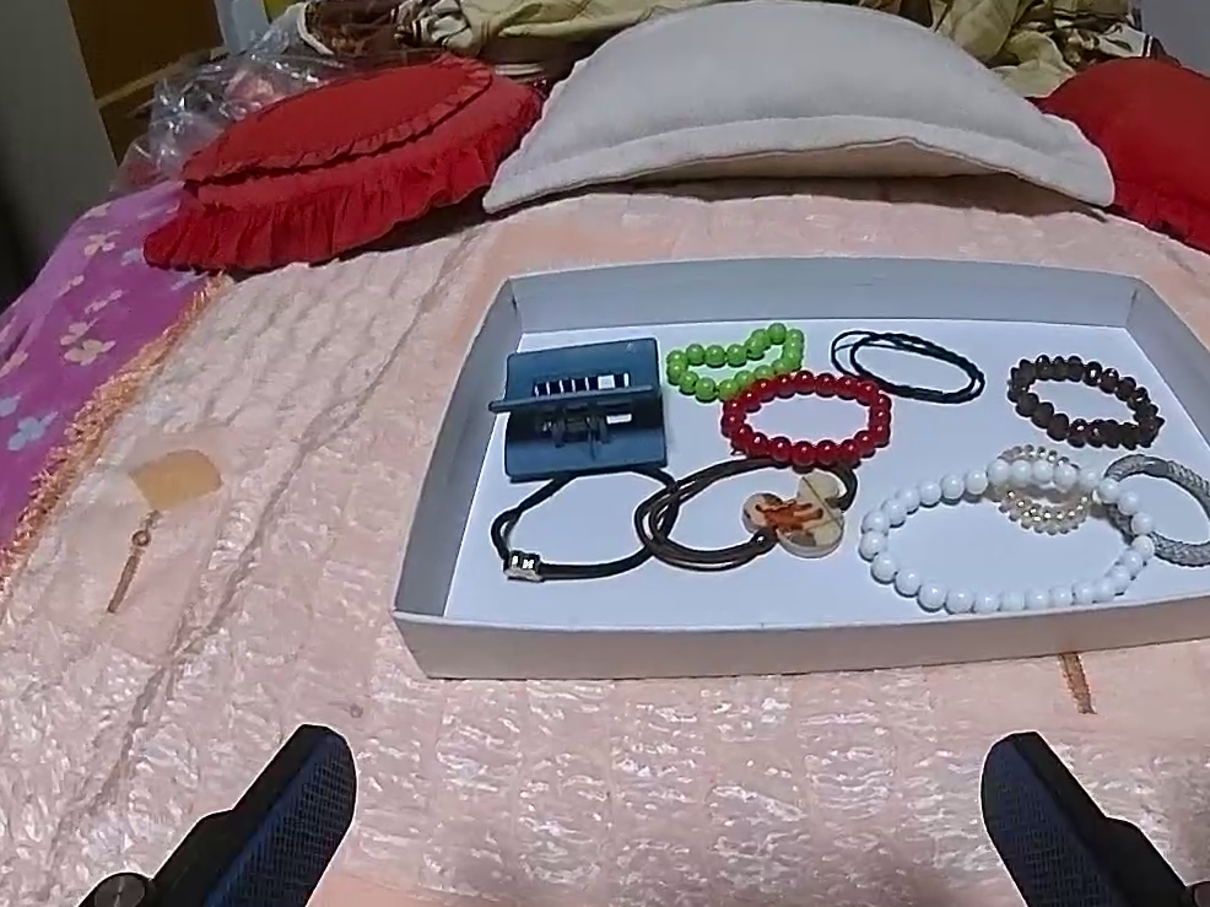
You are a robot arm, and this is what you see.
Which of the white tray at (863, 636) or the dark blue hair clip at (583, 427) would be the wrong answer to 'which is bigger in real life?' the dark blue hair clip
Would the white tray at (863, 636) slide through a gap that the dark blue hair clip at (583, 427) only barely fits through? no
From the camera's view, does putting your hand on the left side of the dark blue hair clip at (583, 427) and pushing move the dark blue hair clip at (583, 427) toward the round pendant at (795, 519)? yes
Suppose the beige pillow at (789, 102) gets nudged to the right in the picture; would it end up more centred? no
